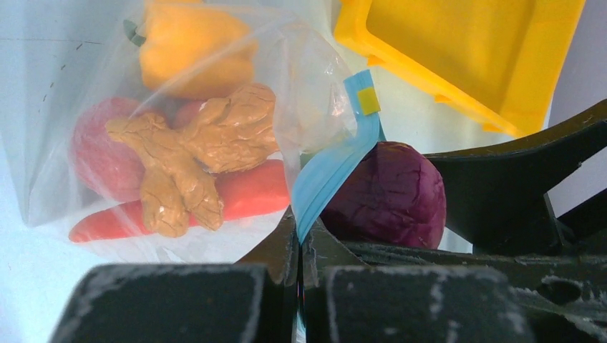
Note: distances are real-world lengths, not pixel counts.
distance from the spot at (106,97) to the spot at (530,20) ... 24.0 inches.
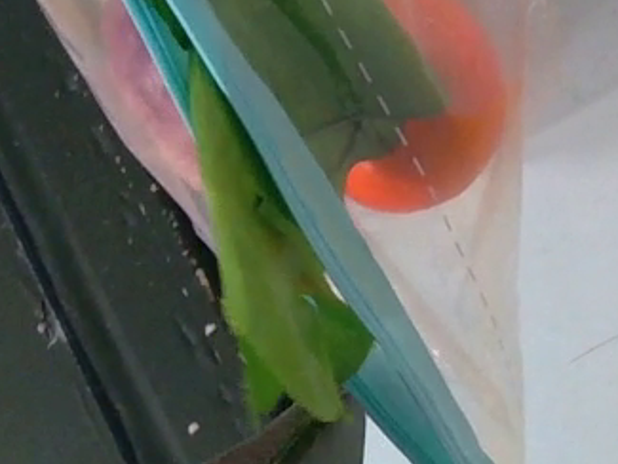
distance from the spot at (246,272) to the spot at (535,442) ... 8.1 inches.
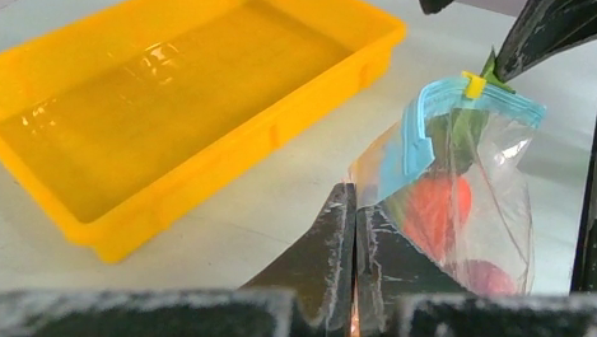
distance from the spot at (22,36) to the spot at (234,233) ... 15.6 inches.
